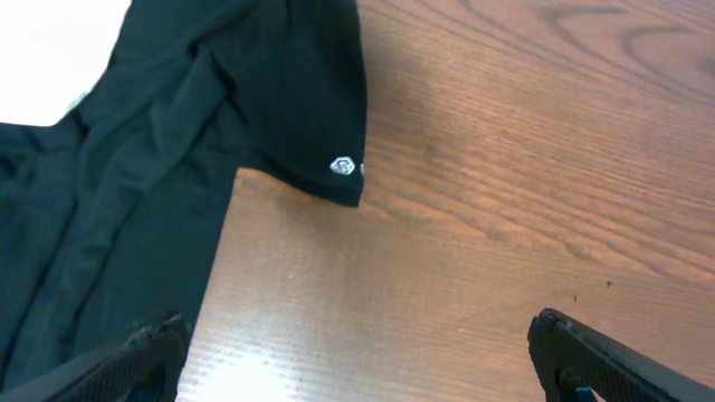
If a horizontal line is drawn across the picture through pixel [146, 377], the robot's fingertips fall above it.
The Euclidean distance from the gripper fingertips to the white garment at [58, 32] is 13 inches.
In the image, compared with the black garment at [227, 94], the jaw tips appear lower.
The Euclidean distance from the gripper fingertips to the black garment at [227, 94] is 10 inches.
